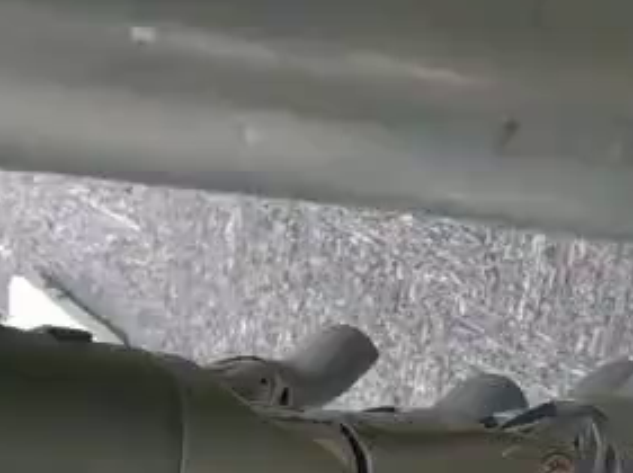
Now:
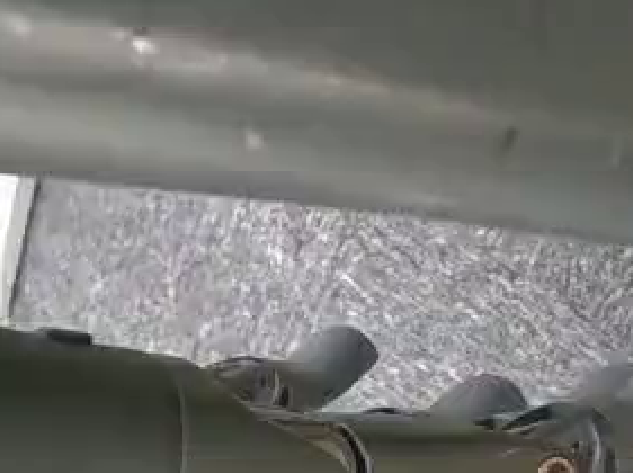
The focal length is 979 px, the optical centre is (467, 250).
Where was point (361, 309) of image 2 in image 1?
hidden
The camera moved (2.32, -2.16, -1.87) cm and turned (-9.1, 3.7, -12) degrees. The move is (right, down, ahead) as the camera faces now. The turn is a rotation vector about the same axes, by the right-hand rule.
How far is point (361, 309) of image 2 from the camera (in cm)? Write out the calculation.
Same point in image 1: hidden, so can't triangulate
Estimated depth ≈ 87.7 cm
